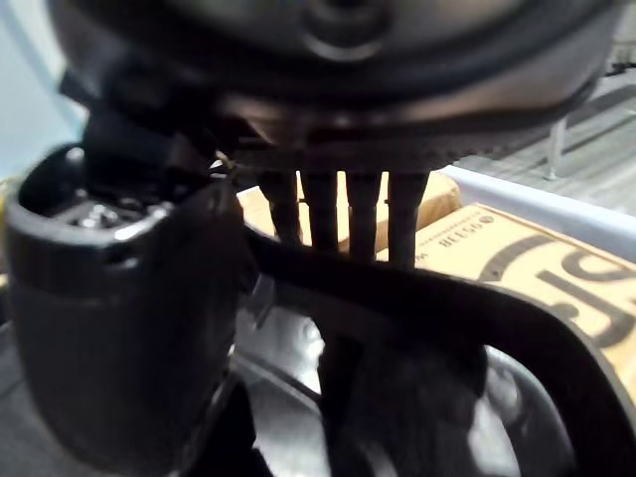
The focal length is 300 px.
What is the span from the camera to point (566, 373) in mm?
89

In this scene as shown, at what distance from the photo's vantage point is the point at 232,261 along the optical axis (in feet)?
0.240

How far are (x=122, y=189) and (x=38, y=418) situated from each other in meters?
0.136

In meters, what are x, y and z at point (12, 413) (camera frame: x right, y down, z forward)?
(-0.137, 0.073, 0.126)

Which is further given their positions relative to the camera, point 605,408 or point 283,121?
point 605,408

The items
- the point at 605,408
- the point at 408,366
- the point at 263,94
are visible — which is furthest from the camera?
the point at 408,366

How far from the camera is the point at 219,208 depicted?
6.5cm

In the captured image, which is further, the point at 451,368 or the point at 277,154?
the point at 451,368

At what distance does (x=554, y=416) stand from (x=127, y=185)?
12.7 centimetres

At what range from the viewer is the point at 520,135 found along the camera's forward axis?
2.43 inches

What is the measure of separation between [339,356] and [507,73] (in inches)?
3.83

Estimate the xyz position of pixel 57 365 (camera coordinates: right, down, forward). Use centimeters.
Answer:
(-4.9, 2.2, 5.4)

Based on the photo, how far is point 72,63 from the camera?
0.048 m

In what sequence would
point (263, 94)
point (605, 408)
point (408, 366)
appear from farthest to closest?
point (408, 366), point (605, 408), point (263, 94)

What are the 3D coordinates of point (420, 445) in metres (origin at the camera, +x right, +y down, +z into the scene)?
(0.029, 0.061, 0.091)

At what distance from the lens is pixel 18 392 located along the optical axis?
0.133 meters

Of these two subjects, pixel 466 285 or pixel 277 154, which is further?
pixel 466 285

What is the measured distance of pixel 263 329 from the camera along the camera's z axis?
12.3 cm

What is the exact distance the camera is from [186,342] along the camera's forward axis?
64mm

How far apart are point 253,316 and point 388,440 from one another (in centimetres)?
6.7

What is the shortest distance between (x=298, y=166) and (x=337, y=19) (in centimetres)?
3.4

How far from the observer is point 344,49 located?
0.145 feet

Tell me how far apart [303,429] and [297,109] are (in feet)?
0.316
